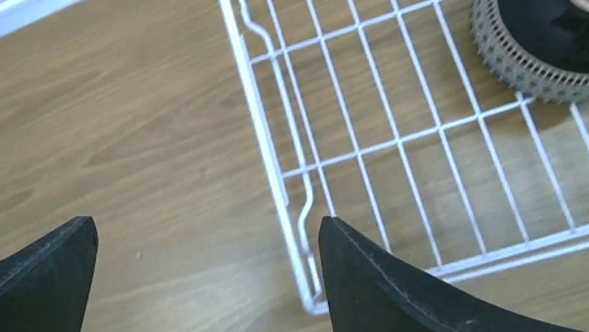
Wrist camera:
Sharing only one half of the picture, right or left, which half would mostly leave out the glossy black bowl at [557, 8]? left
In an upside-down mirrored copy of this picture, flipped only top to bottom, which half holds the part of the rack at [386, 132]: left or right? right
